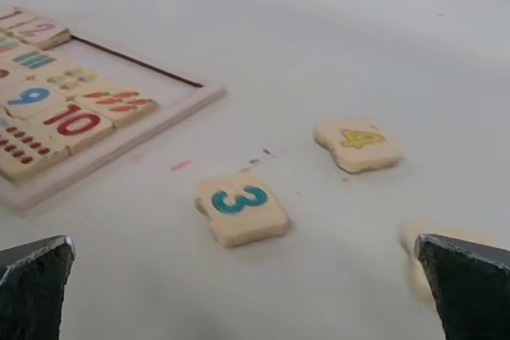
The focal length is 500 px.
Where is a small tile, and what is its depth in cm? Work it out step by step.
Location: (240, 205)
Opposite edges: (207, 216), (276, 200)
Size in the image = √((276 − 207)² + (216 − 200)²) = 71 px
True size ≈ 2.7 cm
Depth = focal length × true size / size in the image = 500 × 2.7 / 71 = 19.0 cm
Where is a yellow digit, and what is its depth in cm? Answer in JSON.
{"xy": [357, 137], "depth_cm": 22.3}
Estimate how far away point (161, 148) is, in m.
0.225
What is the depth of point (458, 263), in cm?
8.8
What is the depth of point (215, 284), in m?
0.166
